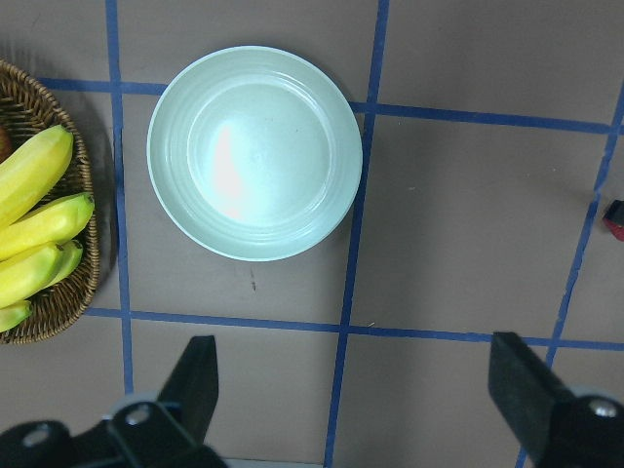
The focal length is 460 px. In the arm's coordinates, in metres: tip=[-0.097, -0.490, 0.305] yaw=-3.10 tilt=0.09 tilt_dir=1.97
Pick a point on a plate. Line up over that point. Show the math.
Plate: pixel (254, 145)
Spot straight below the gripper: (328, 184)
Gap right in the image ~ -0.069 m
Gap up in the image ~ 0.038 m
Image right, in the arm's axes = (cos(yaw), sin(yaw)) = (cos(-3.10), sin(-3.10)) = (-0.999, -0.042)
Image up, in the arm's axes = (-sin(yaw), cos(yaw)) = (0.042, -0.999)
Move = gap right * image right + gap up * image up = -0.069 * (-0.999, -0.042) + 0.038 * (0.042, -0.999) = (0.071, -0.035) m
Goal = tip + move = (-0.097, -0.490) + (0.071, -0.035) = (-0.026, -0.525) m
Length of the move = sqrt(0.071**2 + (-0.035)**2) = 0.079 m
Lined up already (within 0.02 m)? 0.079 >= 0.02, so no
